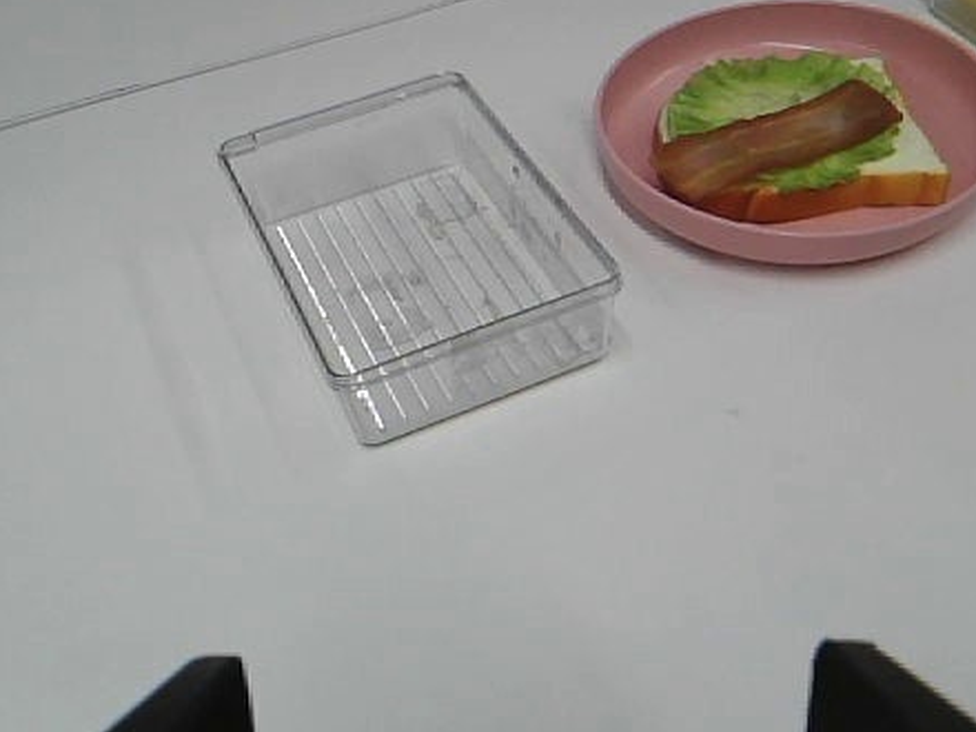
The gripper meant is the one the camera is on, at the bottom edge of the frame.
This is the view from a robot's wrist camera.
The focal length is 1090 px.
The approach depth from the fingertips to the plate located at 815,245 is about 406 mm.
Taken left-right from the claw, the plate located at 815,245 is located 142 mm right.
